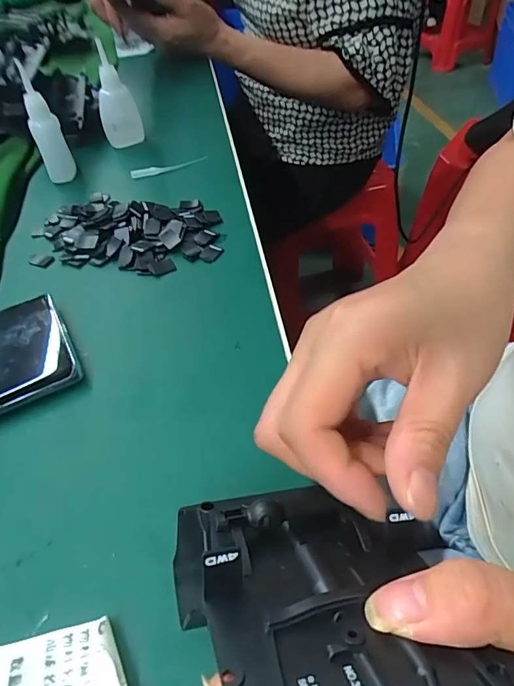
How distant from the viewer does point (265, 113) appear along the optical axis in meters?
0.769

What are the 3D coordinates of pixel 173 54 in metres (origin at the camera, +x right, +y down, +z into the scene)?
(-0.104, -0.361, 0.570)

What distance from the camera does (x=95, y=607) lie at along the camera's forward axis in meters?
0.163

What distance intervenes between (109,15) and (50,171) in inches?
14.70

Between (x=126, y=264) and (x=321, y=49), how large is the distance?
0.490 meters

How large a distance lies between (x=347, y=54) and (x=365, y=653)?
642 millimetres

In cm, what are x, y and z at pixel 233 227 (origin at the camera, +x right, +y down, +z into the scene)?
(-1.7, -8.2, 32.4)

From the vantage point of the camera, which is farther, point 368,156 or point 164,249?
point 368,156

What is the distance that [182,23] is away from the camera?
1.779 ft

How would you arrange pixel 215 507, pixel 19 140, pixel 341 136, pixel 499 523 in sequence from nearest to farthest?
pixel 215 507 < pixel 499 523 < pixel 19 140 < pixel 341 136

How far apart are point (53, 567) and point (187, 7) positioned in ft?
1.964

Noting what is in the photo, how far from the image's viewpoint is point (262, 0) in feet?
2.113

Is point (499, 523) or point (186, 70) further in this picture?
point (186, 70)

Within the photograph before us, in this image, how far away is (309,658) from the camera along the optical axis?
107 mm

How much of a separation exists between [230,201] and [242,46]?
35.9 centimetres

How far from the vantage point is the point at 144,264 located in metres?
0.293

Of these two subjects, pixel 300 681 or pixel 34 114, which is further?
pixel 34 114

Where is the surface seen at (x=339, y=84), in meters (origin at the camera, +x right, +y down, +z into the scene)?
(0.108, -0.340, 0.598)

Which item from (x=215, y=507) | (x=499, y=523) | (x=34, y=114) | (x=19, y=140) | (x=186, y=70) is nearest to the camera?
(x=215, y=507)

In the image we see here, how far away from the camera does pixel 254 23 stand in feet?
2.265

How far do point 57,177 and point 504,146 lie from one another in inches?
13.37

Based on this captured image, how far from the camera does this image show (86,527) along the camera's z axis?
0.602ft

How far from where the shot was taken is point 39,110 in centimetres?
35.4
